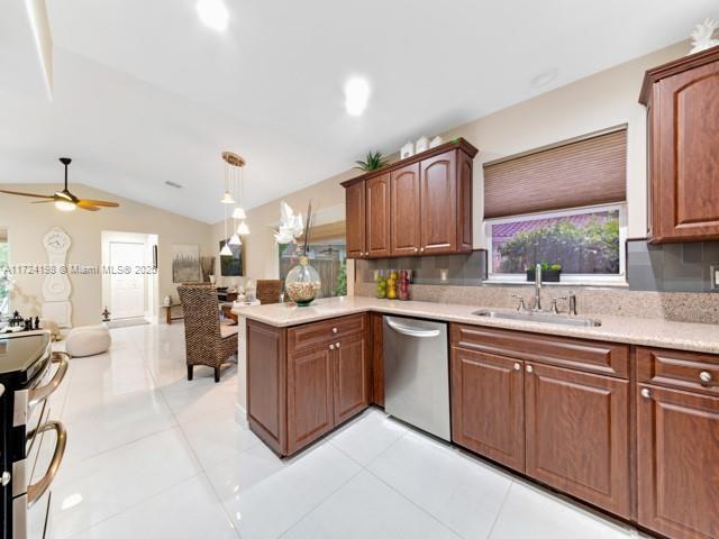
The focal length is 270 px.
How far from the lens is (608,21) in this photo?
4.92ft

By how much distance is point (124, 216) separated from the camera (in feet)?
19.8

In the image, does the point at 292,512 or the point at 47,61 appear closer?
the point at 292,512

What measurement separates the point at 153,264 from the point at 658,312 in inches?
350

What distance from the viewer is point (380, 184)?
2615 mm

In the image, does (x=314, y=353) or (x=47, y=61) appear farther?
(x=47, y=61)

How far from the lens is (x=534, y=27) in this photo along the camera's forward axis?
1542 mm

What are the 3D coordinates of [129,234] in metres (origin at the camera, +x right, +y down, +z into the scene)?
(-5.78, -0.89, 6.77)

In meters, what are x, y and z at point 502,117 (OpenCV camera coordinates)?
(1.17, -1.24, 2.19)

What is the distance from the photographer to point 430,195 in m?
2.26

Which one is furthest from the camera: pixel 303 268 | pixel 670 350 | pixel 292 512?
pixel 303 268

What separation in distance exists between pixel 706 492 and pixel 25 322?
22.6 feet

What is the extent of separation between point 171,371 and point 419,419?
309 cm

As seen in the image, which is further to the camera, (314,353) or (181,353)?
(181,353)

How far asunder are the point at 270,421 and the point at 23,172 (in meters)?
6.45

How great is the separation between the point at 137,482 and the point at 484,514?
1.92m

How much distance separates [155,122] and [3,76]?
1063mm

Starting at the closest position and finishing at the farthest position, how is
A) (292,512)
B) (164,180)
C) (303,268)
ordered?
(292,512), (303,268), (164,180)

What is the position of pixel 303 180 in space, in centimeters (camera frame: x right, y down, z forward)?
(-82, -132, 397)

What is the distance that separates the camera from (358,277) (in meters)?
3.23

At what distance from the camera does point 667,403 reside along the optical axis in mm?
1125

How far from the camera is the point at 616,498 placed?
1.25 meters

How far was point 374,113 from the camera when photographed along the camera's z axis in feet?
7.79
